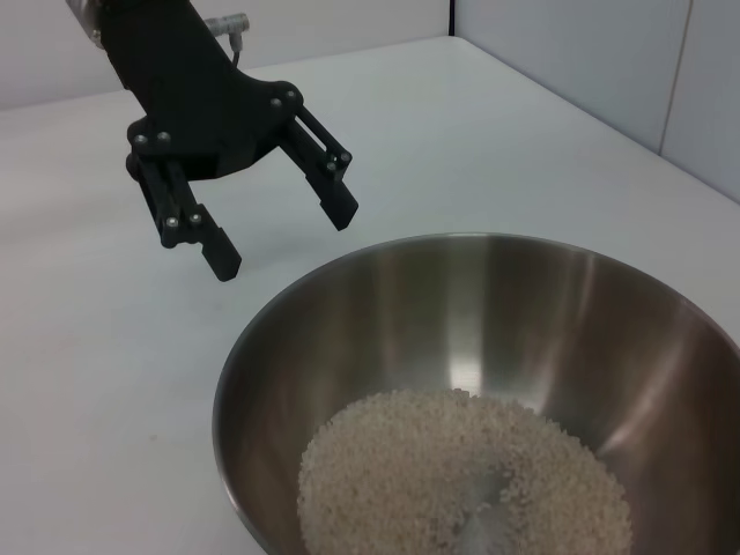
depth of pixel (71, 379)
Pixel (71, 379) sits about 42.4 centimeters away.
How much is the distance from pixel (61, 416) to pixel (347, 125)?
About 41.6 centimeters, straight-line.
camera to pixel (643, 278) distance pls
Around 34.4 centimeters.
How far back from the lens is pixel (627, 127)?
I'd estimate 66.1 centimeters.
depth from camera for pixel (19, 127)
72.6 centimeters, roughly.
Pixel (347, 125) closer than 30 centimeters to the lens?
No.
Checking: how far is pixel (241, 101) from my camera right now?
I'd say 35.7 centimeters.
